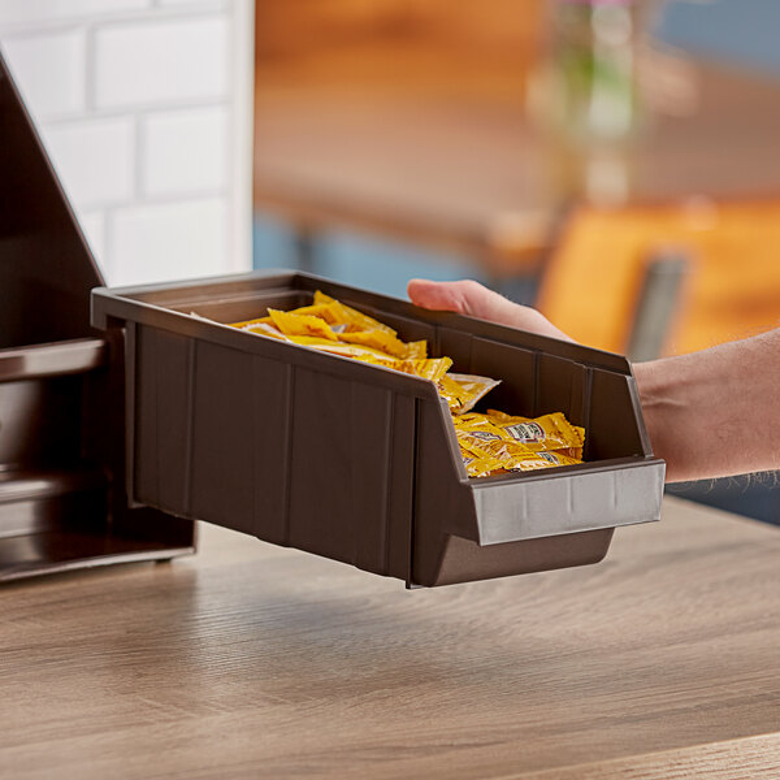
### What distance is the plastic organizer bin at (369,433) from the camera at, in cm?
That's 136.5 cm.

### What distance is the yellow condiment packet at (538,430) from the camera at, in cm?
That's 140.3 cm.

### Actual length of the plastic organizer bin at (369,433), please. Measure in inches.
Somewhere around 12.2 in.

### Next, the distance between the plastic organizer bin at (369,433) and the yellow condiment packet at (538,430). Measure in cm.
It comes to 10.3 cm.

